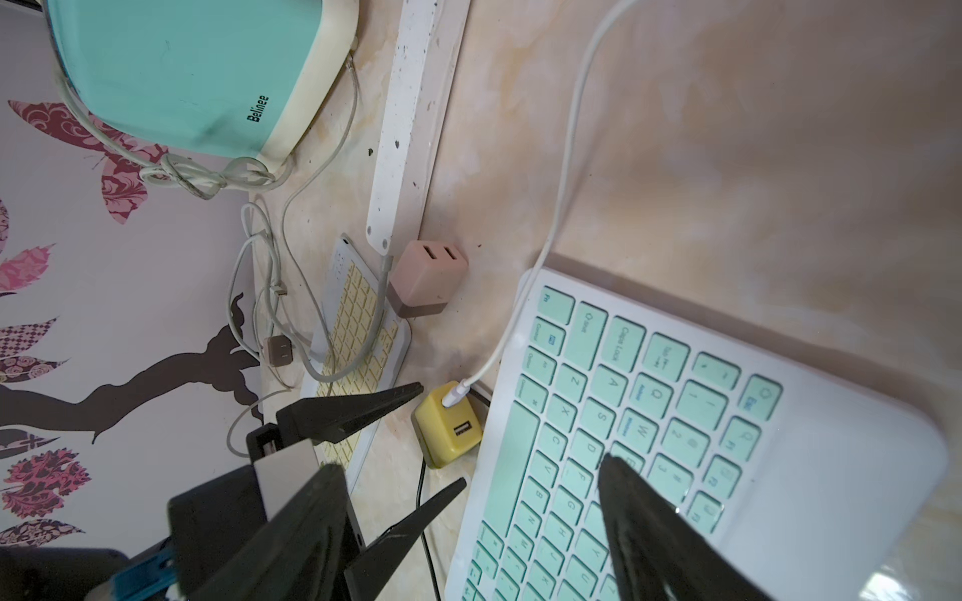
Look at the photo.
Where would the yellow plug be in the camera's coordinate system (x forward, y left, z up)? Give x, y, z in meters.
0.217, 0.015, -0.083

